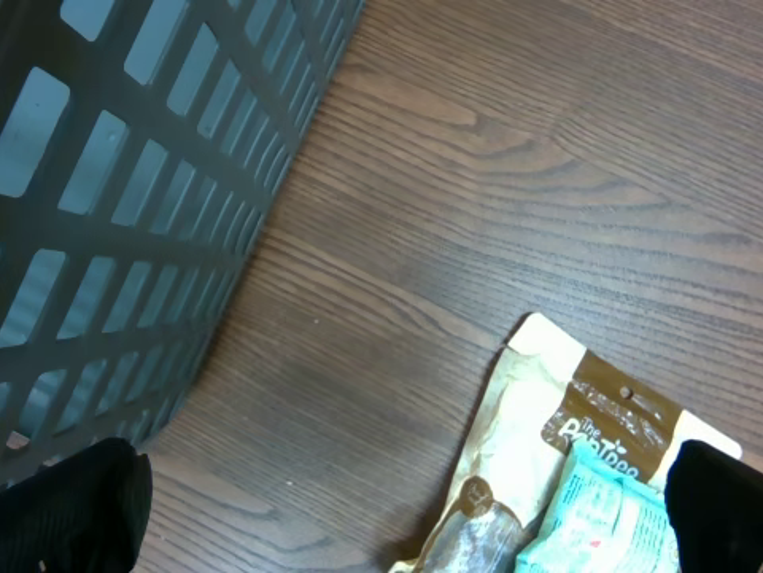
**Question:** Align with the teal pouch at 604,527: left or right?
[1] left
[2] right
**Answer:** 2

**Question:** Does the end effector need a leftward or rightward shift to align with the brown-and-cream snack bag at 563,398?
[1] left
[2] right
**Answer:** 2

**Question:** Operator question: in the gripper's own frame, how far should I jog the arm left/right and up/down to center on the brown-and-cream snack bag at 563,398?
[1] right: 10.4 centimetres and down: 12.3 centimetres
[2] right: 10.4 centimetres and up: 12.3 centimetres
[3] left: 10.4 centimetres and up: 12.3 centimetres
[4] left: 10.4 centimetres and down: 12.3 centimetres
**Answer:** 1

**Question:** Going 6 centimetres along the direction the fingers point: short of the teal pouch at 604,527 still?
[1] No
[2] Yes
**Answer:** 2

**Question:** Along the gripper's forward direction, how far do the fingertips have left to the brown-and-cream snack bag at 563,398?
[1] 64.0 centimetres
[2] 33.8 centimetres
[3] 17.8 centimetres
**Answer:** 3

